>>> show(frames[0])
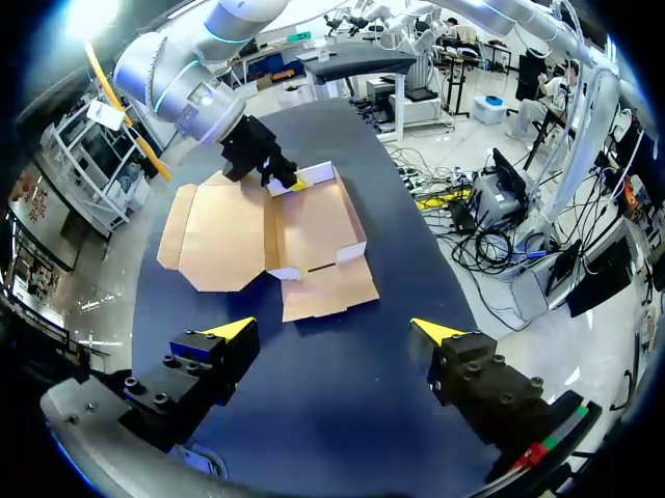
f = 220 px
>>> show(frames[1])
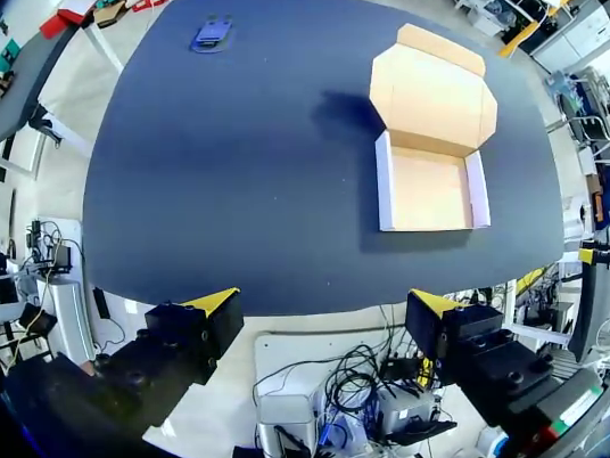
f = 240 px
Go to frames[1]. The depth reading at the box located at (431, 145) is 33.4 cm.
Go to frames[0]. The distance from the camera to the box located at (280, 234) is 38.1 cm.
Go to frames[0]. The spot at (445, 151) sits 154.7 cm from the camera.
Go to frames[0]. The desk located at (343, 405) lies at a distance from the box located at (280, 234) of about 29.4 cm.
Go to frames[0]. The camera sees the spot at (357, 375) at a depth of 24.7 cm.
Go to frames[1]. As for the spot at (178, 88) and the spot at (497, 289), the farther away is the spot at (497, 289).
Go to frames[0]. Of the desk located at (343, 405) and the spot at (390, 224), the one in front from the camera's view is the desk located at (343, 405).
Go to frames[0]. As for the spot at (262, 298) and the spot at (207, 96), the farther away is the spot at (262, 298).
